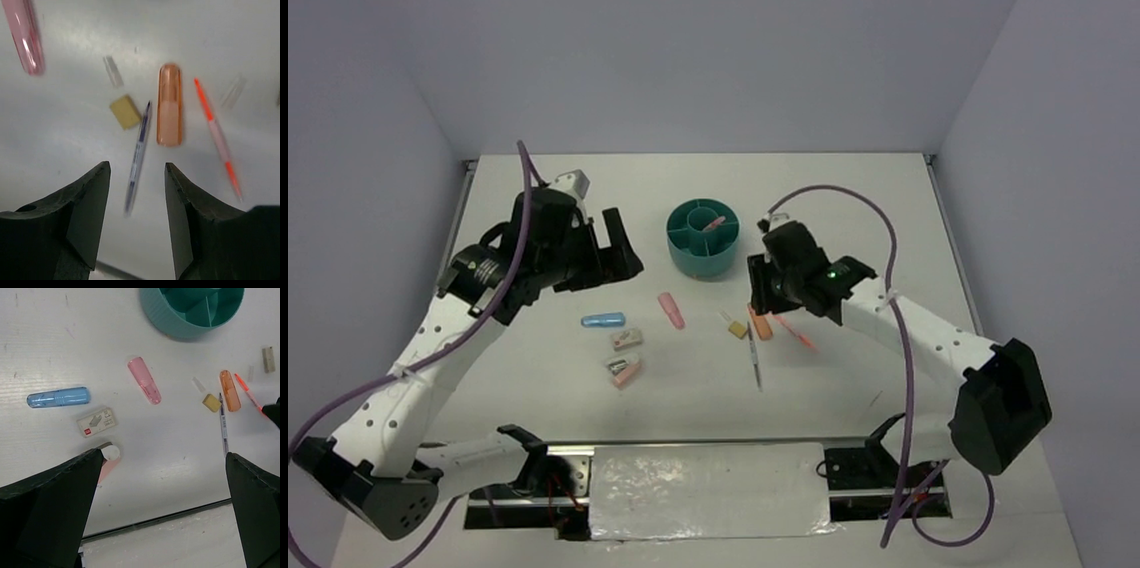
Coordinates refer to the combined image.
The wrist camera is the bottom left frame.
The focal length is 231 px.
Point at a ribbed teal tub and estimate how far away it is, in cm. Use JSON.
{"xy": [183, 325], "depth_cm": 32.8}
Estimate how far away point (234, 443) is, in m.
0.492
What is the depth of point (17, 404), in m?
0.329
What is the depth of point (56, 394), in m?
0.337
